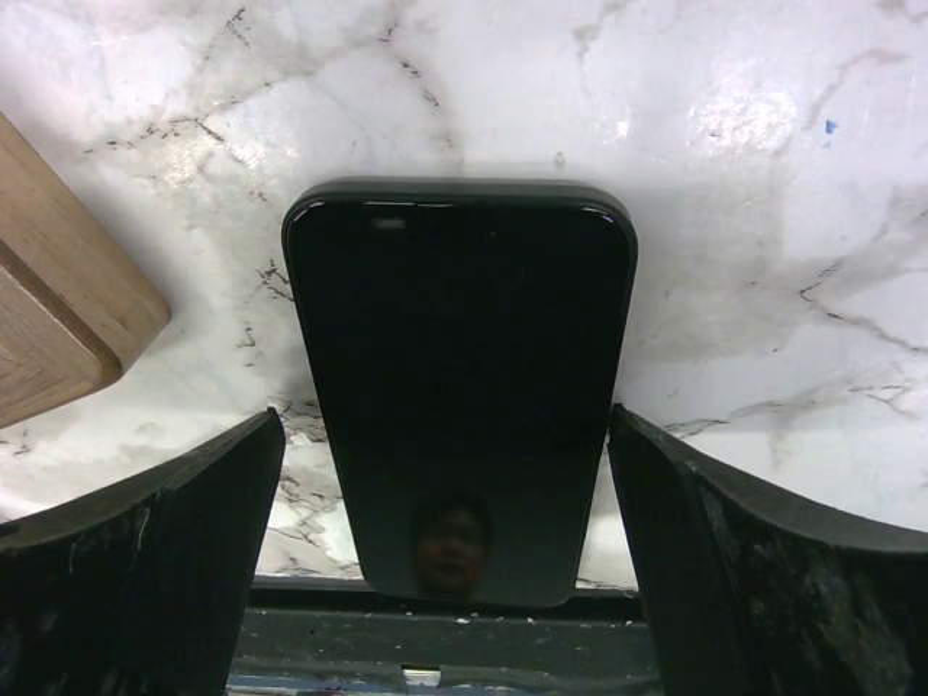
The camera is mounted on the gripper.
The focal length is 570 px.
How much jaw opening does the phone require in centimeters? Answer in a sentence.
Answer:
Width-wise, the phone comes in at 7.1 cm.
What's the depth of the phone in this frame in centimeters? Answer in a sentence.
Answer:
The range from the camera to the phone is 12.2 cm.
